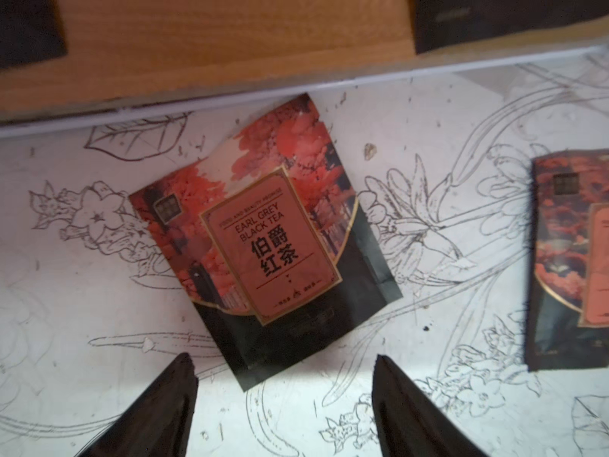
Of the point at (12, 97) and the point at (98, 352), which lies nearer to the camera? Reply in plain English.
It looks like the point at (12, 97) is nearer.
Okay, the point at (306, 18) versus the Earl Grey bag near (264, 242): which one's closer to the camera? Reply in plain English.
The point at (306, 18) is nearer the lens.
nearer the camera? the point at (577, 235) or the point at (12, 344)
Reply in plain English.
It looks like the point at (12, 344) is nearer.
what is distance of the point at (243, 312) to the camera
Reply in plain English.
It's about 4.1 in away.
